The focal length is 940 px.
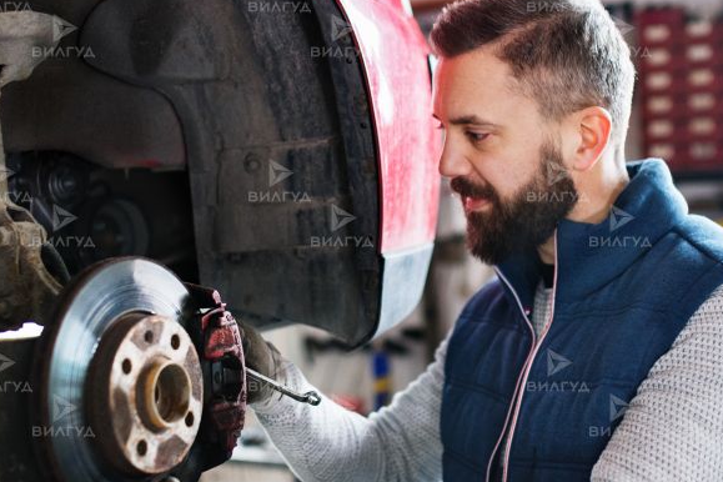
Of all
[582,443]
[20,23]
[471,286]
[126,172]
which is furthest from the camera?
[471,286]

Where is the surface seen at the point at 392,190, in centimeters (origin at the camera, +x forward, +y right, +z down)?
(107, 4, -6)

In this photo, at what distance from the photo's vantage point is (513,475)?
105 cm

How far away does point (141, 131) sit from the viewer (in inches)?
45.2

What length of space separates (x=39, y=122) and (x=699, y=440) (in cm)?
79

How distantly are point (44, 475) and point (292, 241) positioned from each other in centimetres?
49

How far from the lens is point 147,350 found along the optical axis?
2.47 feet

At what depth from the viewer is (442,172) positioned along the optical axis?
1120 millimetres

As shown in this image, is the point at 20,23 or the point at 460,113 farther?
the point at 460,113

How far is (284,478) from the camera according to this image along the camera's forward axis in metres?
2.61

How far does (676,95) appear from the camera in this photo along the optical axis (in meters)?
2.62

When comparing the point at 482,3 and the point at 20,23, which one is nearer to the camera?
the point at 20,23

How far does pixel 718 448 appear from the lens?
0.86 meters

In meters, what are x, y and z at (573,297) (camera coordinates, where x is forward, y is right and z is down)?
(1.07, 0.24, 0.06)

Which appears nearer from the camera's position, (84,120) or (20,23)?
(20,23)

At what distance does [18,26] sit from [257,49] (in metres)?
0.31

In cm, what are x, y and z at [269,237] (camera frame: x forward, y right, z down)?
(114, -11, 0)

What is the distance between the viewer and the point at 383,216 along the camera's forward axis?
1.07 m

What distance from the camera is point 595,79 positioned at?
1.08m

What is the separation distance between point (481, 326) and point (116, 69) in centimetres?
57

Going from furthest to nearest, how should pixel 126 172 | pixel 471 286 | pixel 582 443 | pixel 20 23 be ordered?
pixel 471 286, pixel 126 172, pixel 582 443, pixel 20 23

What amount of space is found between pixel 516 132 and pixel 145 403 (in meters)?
0.54

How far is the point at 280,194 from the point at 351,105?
0.15 meters
